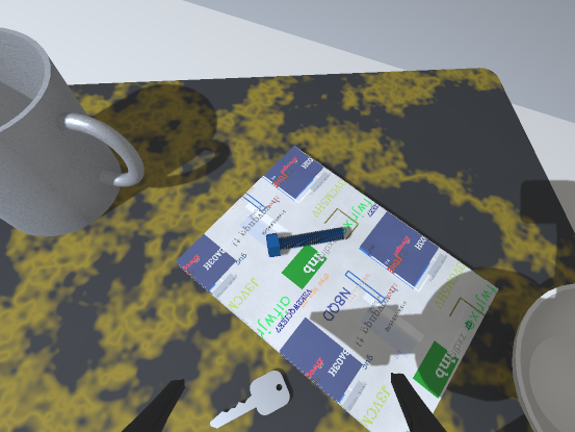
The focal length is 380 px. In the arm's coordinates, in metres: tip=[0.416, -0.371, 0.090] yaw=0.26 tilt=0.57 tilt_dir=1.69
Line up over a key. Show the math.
Key: pixel (258, 399)
Going straight down, the gripper lands at: (283, 387)
Offset right in the picture ≈ -0.016 m
Offset up in the picture ≈ -0.006 m
Picture right, in the arm's axes = (cos(yaw), sin(yaw)) = (cos(0.26), sin(0.26)) = (0.966, 0.257)
Picture up, in the arm's axes = (-sin(yaw), cos(yaw)) = (-0.257, 0.966)
Move = offset right · picture right + offset up · picture up = -0.016 · (0.966, 0.257) + (-0.006) · (-0.257, 0.966) = (-0.014, -0.010) m
Goal = tip + move = (0.416, -0.371) + (-0.014, -0.010) = (0.402, -0.381) m
Distance to move = √((-0.014)² + (-0.010)²) = 0.017 m
Lined up to begin with (within 0.02 m)? 0.017 < 0.02, so yes
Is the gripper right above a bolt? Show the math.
Bolt: pixel (302, 239)
Going straight down, the gripper lands at: (283, 387)
Offset right in the picture ≈ 0.013 m
Offset up in the picture ≈ 0.095 m
Picture right, in the arm's axes = (cos(yaw), sin(yaw)) = (cos(0.26), sin(0.26)) = (0.966, 0.257)
Picture up, in the arm's axes = (-sin(yaw), cos(yaw)) = (-0.257, 0.966)
Move = offset right · picture right + offset up · picture up = 0.013 · (0.966, 0.257) + 0.095 · (-0.257, 0.966) = (-0.012, 0.095) m
Goal = tip + move = (0.416, -0.371) + (-0.012, 0.095) = (0.404, -0.276) m
Distance to move = √((-0.012)² + 0.095²) = 0.096 m
Lined up (within 0.02 m)? 0.096 ≥ 0.02, so no
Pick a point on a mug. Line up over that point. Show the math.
Mug: pixel (33, 147)
Going straight down, the gripper lands at: (283, 387)
Offset right in the picture ≈ -0.141 m
Offset up in the picture ≈ 0.122 m
Picture right, in the arm's axes = (cos(yaw), sin(yaw)) = (cos(0.26), sin(0.26)) = (0.966, 0.257)
Picture up, in the arm's axes = (-sin(yaw), cos(yaw)) = (-0.257, 0.966)
Move = offset right · picture right + offset up · picture up = -0.141 · (0.966, 0.257) + 0.122 · (-0.257, 0.966) = (-0.168, 0.082) m
Goal = tip + move = (0.416, -0.371) + (-0.168, 0.082) = (0.248, -0.289) m
Distance to move = √((-0.168)² + 0.082²) = 0.187 m
Lined up to begin with (within 0.02 m)? 0.187 ≥ 0.02, so no
